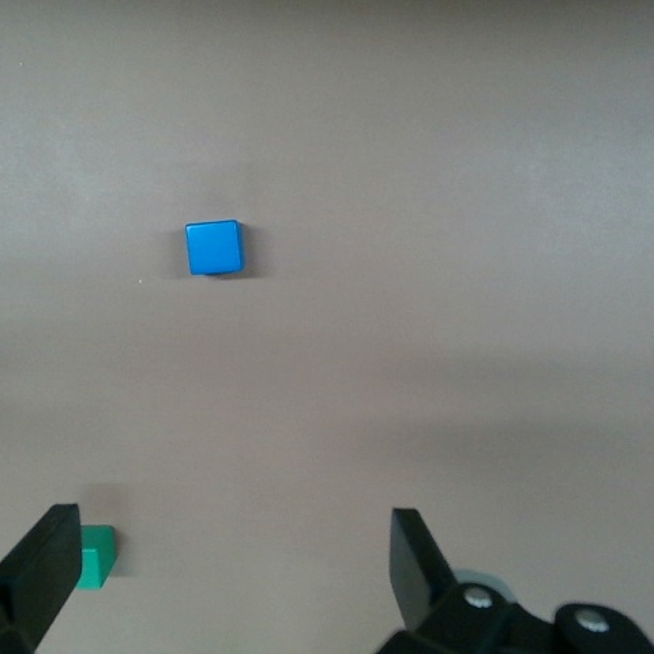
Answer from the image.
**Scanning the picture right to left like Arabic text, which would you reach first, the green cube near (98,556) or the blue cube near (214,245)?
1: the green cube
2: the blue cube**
2

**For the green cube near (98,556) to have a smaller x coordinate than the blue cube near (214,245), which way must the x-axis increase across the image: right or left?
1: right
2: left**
1

